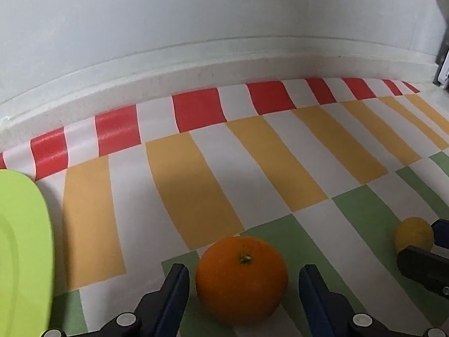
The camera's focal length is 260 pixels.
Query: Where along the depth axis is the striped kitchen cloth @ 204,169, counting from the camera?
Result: 18.5 cm
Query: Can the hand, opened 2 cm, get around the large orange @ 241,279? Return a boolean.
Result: False
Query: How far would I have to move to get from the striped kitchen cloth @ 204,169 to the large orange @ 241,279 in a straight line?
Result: 10.3 cm
